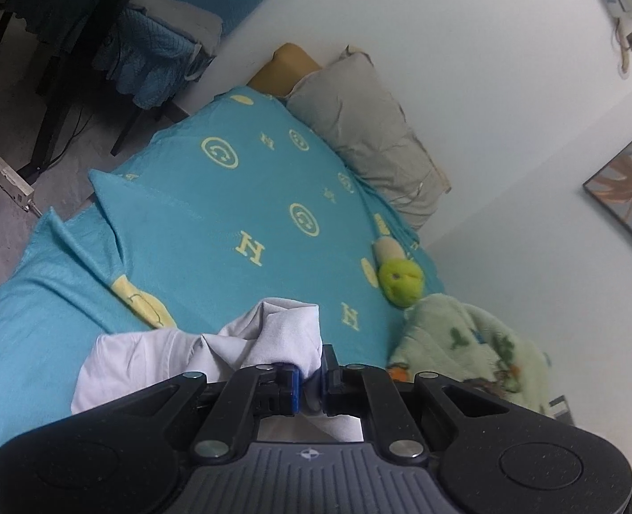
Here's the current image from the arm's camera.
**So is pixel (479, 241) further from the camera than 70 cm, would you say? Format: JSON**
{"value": true}

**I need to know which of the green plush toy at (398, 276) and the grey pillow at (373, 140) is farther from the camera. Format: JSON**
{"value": "grey pillow"}

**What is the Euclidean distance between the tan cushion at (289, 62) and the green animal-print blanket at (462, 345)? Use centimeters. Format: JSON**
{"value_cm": 100.9}

